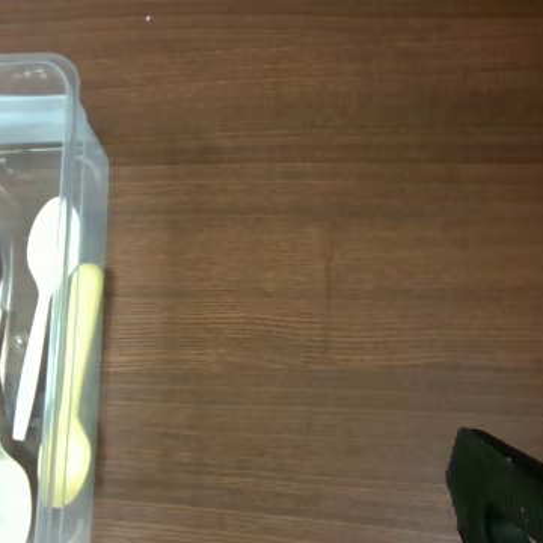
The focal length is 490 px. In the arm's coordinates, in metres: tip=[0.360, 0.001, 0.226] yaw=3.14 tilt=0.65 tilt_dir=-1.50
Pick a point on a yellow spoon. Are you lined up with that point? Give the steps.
Yellow spoon: at (73, 445)
Going straight down, the gripper lands at: (232, 401)
Error right in the picture: about -0.105 m
Error up in the picture: about -0.029 m
Picture right, in the arm's axes = (cos(yaw), sin(yaw)) = (cos(3.14), sin(3.14)) = (-1.000, 0.002)
Picture up, in the arm's axes = (-sin(yaw), cos(yaw)) = (-0.002, -1.000)
Move = error right * picture right + error up * picture up = -0.105 * (-1.000, 0.002) + (-0.029) * (-0.002, -1.000) = (0.105, 0.029) m
New position = tip + move = (0.360, 0.001) + (0.105, 0.029) = (0.465, 0.030) m
Distance to move = sqrt(0.105^2 + 0.029^2) = 0.109 m
Lined up (within 0.02 m)? 0.109 >= 0.02, so no
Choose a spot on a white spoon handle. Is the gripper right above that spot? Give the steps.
White spoon handle: at (20, 430)
Going straight down, the gripper lands at: (232, 401)
Error right in the picture: about -0.145 m
Error up in the picture: about -0.021 m
Picture right, in the arm's axes = (cos(yaw), sin(yaw)) = (cos(3.14), sin(3.14)) = (-1.000, 0.002)
Picture up, in the arm's axes = (-sin(yaw), cos(yaw)) = (-0.002, -1.000)
Move = error right * picture right + error up * picture up = -0.145 * (-1.000, 0.002) + (-0.021) * (-0.002, -1.000) = (0.145, 0.021) m
New position = tip + move = (0.360, 0.001) + (0.145, 0.021) = (0.505, 0.022) m
Distance to move = sqrt(0.145^2 + 0.021^2) = 0.147 m
Lined up (within 0.02 m)? 0.147 >= 0.02, so no
